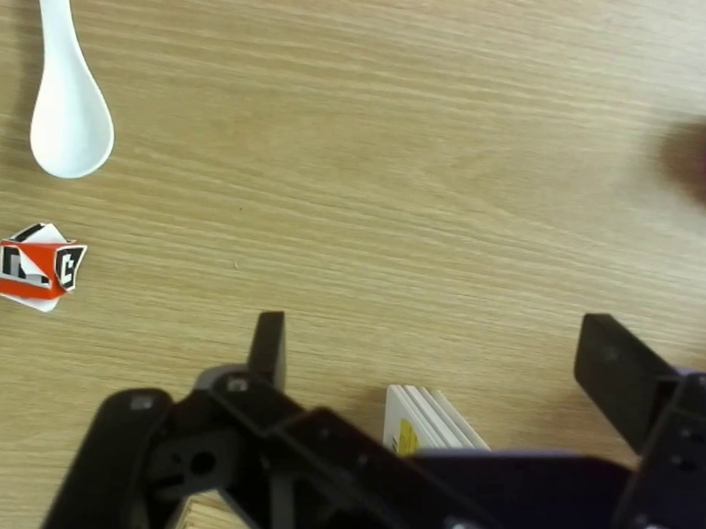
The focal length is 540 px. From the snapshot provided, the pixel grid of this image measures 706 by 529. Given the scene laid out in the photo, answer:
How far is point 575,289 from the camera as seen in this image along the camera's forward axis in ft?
1.228

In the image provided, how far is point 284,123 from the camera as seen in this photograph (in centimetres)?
32.5

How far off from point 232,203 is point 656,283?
0.965 feet

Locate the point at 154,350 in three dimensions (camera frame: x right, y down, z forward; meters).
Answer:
(-0.125, 0.054, 0.335)

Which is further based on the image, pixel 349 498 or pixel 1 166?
pixel 1 166

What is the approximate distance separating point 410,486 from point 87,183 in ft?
0.973

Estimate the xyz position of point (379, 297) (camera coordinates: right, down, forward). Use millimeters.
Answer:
(17, 22, 353)

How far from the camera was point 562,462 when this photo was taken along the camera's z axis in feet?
0.315

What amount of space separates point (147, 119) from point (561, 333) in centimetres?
30.3

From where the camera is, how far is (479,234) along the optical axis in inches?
14.06

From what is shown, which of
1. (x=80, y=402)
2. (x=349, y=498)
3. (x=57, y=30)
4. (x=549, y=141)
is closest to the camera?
(x=349, y=498)

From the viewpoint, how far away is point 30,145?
0.303 metres

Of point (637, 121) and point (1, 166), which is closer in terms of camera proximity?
point (1, 166)

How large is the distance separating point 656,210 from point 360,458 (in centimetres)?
36.0

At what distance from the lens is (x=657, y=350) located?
0.392 m

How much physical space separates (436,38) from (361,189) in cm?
10.2

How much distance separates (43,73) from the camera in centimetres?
29.8

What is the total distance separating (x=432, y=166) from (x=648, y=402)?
0.236 metres

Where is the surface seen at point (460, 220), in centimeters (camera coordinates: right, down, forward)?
(6.9, -2.9, 35.3)

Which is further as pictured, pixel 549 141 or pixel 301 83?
pixel 549 141

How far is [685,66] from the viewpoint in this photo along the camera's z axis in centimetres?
36.1

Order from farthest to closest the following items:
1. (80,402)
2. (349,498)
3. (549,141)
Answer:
(549,141), (80,402), (349,498)

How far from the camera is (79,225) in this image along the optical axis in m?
0.315
